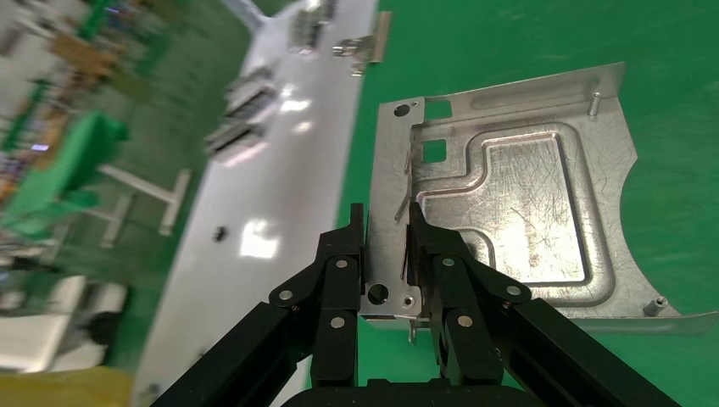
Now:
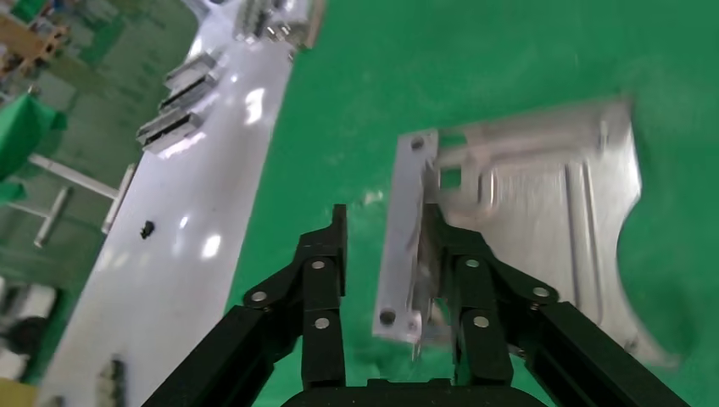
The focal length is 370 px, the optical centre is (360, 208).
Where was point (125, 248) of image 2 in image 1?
[199, 251]
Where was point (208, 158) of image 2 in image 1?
[273, 167]
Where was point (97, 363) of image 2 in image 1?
[185, 355]
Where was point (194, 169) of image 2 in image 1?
[260, 177]
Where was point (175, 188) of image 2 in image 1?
[243, 195]
